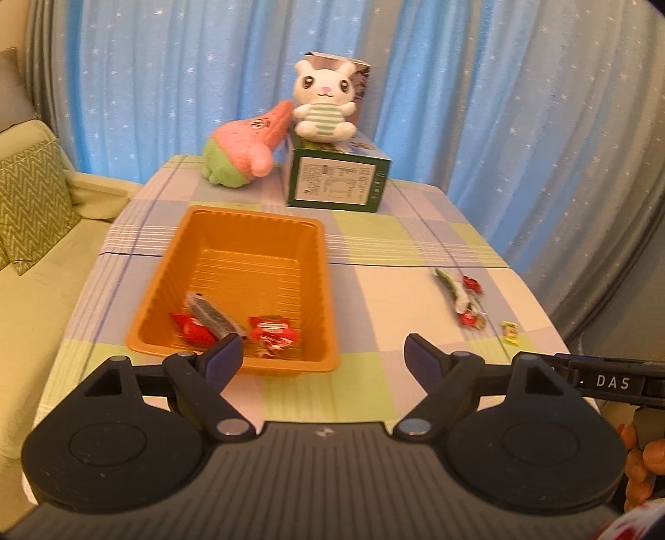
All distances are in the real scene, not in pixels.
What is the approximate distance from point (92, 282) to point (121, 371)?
41.5 cm

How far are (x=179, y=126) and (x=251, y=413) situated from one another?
98.9cm

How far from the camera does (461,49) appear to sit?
652 millimetres

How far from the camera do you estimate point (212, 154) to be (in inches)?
24.21

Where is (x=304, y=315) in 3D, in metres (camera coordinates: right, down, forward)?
(-0.026, 0.069, 0.402)

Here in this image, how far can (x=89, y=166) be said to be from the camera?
41.15 inches

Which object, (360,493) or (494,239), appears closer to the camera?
(360,493)

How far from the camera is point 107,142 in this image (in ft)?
3.24

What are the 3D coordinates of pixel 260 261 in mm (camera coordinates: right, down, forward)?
(-102, -2, 486)

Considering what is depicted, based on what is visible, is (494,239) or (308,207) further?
(494,239)

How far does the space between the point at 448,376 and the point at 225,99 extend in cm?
99.1

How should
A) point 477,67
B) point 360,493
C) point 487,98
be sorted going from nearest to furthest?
point 360,493, point 477,67, point 487,98

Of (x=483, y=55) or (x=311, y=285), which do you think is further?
(x=483, y=55)

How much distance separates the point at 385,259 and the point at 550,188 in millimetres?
842

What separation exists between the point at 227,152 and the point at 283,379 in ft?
1.56

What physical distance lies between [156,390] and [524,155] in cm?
108.4

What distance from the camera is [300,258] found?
0.50 m

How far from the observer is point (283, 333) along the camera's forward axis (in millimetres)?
338

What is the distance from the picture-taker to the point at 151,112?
0.91m

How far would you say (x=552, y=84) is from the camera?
647mm

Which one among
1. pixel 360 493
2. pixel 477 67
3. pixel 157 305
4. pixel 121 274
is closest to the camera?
pixel 360 493

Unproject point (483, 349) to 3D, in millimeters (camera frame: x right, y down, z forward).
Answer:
(247, 134, 427)

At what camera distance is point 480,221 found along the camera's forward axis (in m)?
1.01
